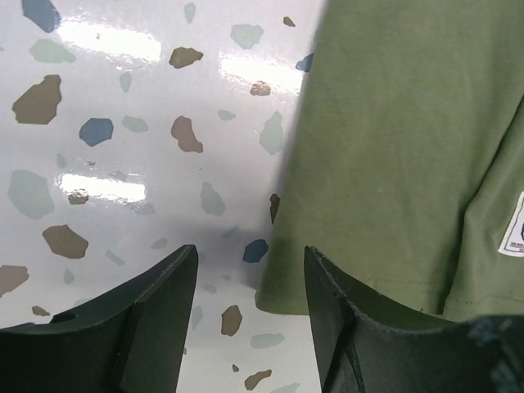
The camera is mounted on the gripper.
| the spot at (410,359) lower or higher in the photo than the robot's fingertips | lower |
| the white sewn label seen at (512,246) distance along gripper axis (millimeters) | 28 |
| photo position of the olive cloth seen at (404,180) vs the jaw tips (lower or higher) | higher |
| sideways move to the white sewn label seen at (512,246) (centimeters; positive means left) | -16.2 |
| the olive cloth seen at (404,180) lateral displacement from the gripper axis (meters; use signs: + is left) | -0.089 |
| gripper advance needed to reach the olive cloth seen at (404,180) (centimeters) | 5.0 |
